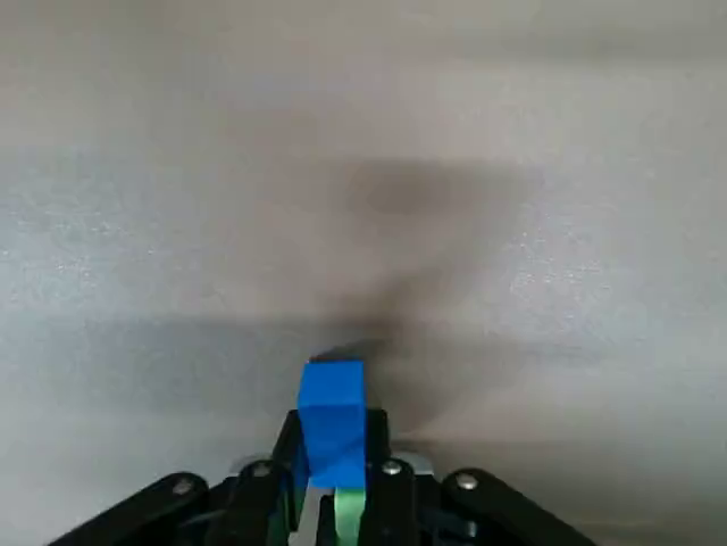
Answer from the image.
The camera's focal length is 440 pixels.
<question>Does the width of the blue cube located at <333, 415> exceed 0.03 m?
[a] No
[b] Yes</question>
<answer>[a]</answer>
